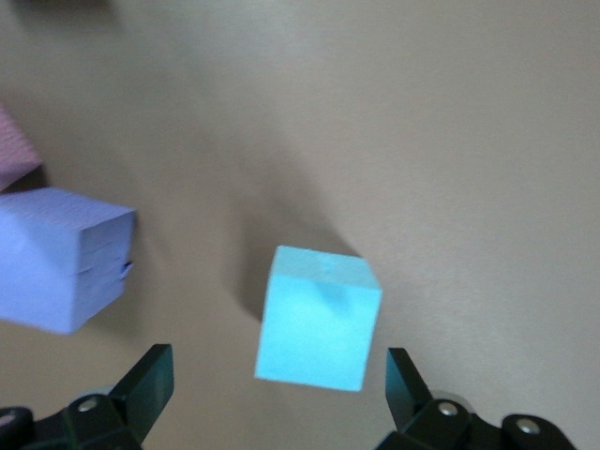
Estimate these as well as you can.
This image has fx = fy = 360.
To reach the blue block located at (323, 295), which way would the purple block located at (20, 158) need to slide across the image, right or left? Right
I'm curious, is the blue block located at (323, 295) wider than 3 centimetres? Yep
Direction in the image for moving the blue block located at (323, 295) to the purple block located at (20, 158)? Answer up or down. Up
